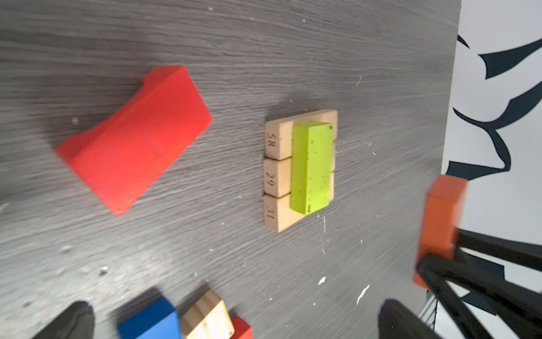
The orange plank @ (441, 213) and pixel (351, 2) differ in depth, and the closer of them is the orange plank @ (441, 213).
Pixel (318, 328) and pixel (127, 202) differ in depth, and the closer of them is pixel (127, 202).
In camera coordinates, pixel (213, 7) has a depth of 163 mm.
